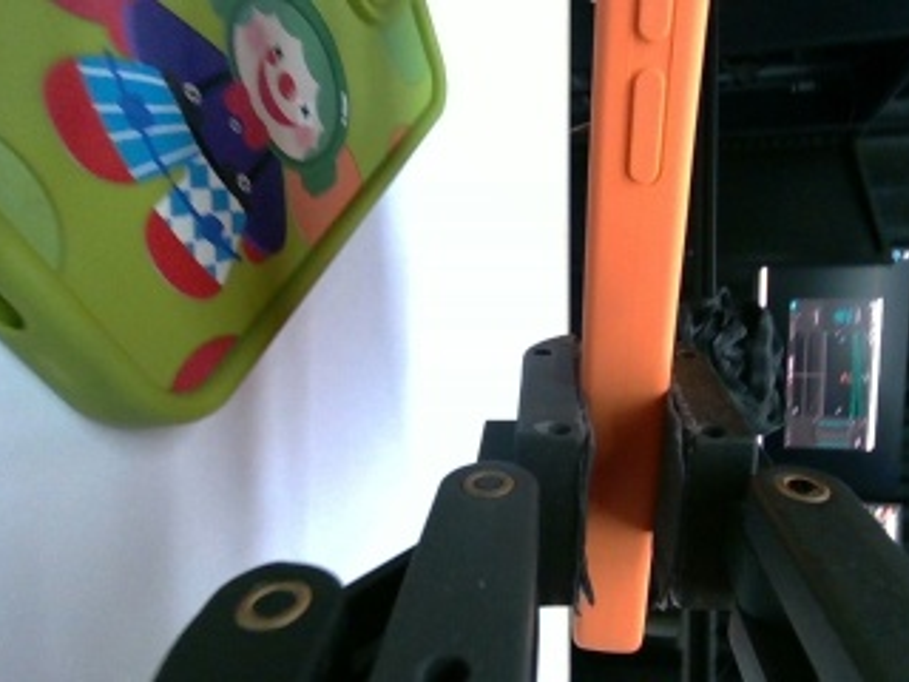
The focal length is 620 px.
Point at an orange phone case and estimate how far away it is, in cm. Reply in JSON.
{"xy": [651, 32], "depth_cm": 7.0}
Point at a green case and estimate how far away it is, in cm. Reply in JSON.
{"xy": [186, 134], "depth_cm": 10.9}
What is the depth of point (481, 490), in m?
0.07
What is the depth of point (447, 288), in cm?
24.4
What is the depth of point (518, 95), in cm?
32.3
